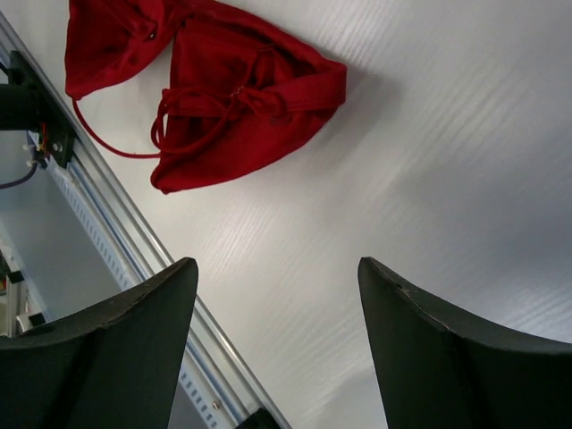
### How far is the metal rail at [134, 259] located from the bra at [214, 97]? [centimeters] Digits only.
26.7

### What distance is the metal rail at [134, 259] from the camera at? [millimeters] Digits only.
431

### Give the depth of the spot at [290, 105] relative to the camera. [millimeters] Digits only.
197

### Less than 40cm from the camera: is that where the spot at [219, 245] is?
Yes

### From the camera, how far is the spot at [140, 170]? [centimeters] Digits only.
38.0

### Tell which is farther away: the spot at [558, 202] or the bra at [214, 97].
bra at [214, 97]

